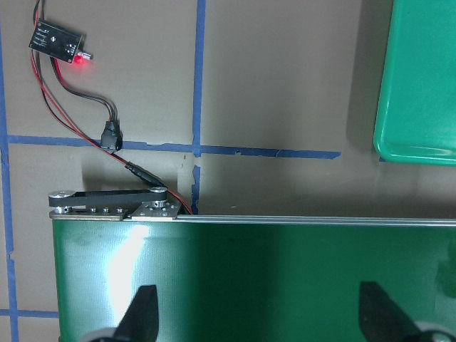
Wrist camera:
what sideways move puts the gripper in line with the green tray at x=415, y=126?
Answer:
22.3 centimetres to the right
How far past the fingertips, in the pointing direction, is the green tray at x=415, y=126?
Answer:
about 27.6 centimetres
Estimate the vertical offset, in the gripper's frame, from the end-effector axis to the green tray at x=415, y=126.
Answer:
8.6 centimetres up
